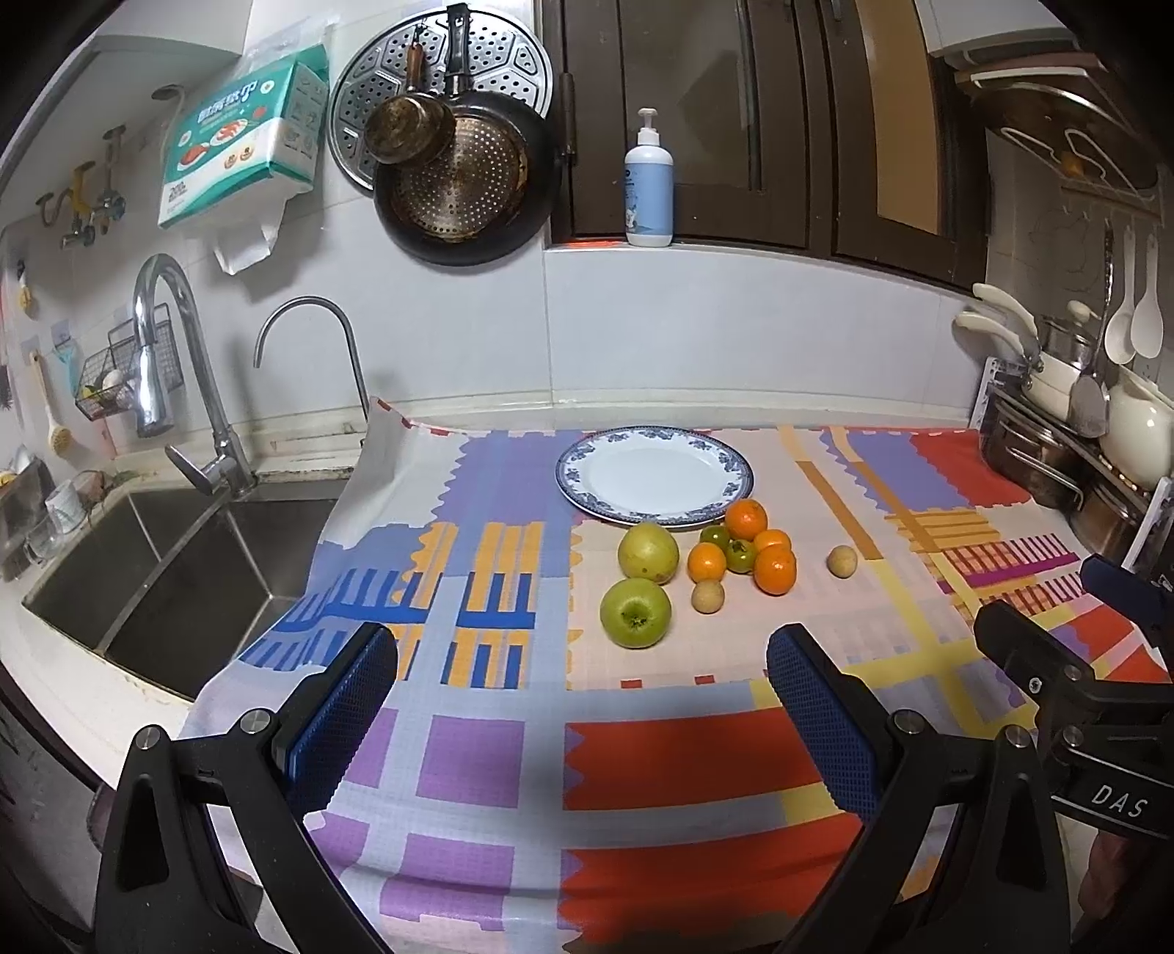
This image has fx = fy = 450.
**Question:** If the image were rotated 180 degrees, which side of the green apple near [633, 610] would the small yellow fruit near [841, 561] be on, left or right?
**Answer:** left

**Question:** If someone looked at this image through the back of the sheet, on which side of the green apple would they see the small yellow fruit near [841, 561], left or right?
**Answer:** left

